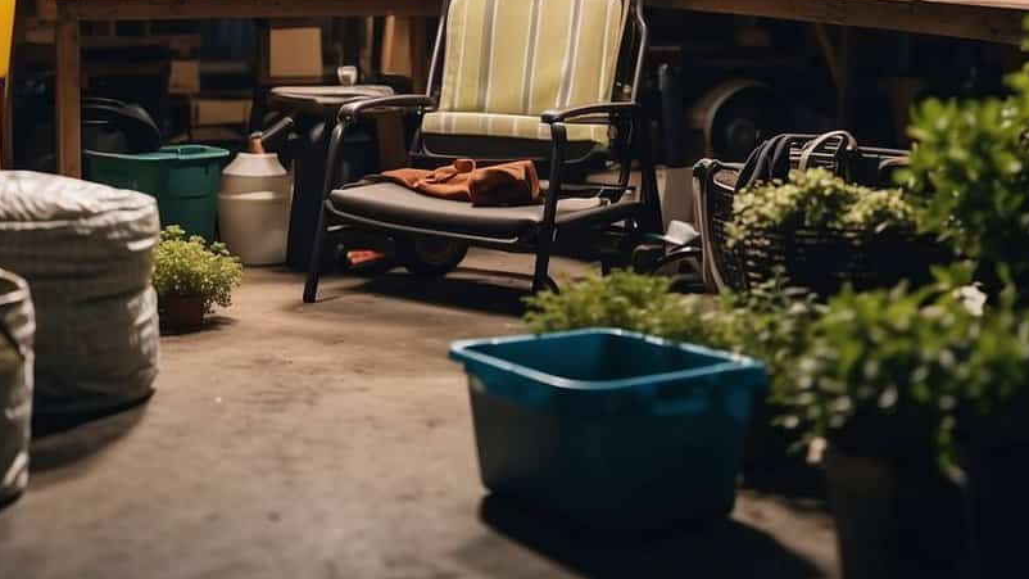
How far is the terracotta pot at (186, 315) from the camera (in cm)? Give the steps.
Endpoints: (158, 312), (208, 312)
Real size ~ 14.3 cm
Size in pixels = 208 - 158 = 50 px
Focal length ~ 1690 px
Depth = focal length * real size / size in pixels = 1690 * 14.3 / 50 = 483.3 cm
